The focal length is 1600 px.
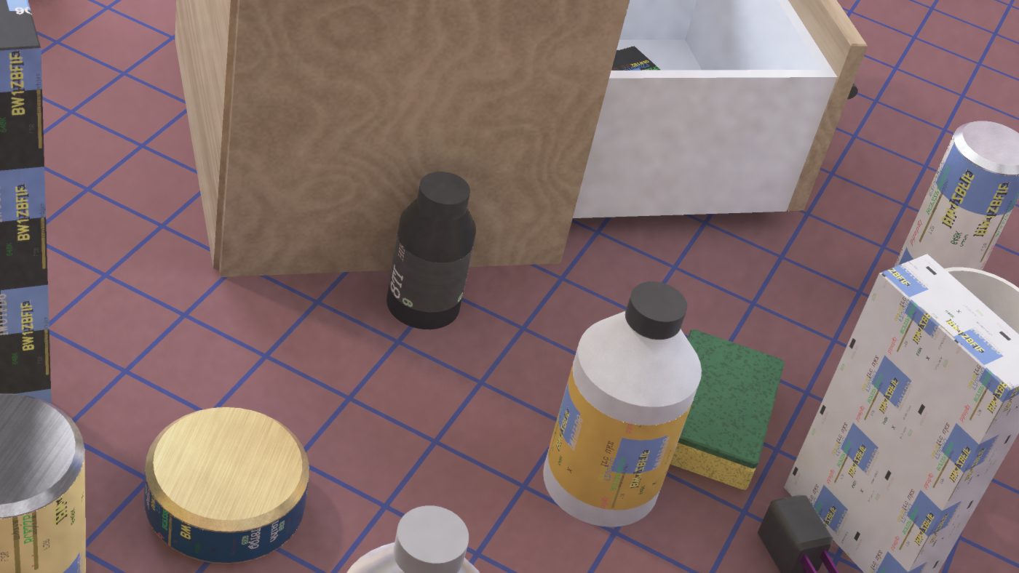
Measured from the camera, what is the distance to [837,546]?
0.91 metres

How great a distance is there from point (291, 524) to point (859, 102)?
63.3cm

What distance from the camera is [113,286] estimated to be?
96.6cm

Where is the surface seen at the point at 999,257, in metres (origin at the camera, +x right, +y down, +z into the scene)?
(0.350, -0.021, 1.140)

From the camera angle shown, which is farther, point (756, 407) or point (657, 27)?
point (657, 27)

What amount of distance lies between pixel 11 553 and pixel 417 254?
0.32 meters

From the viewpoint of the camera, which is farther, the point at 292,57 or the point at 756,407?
the point at 756,407

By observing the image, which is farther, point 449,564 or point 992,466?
point 992,466

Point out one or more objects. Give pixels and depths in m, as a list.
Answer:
- can (967, 198): 1.004 m

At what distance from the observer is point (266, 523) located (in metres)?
0.82

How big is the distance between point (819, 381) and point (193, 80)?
45.1 cm

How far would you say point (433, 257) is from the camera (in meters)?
0.94

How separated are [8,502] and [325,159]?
12.41 inches

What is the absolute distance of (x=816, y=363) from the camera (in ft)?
3.36

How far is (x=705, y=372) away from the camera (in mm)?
962

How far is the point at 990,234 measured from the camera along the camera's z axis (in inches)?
40.24

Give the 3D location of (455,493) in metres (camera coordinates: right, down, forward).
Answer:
(-0.030, 0.116, 0.893)

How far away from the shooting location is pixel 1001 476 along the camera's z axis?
38.48 inches
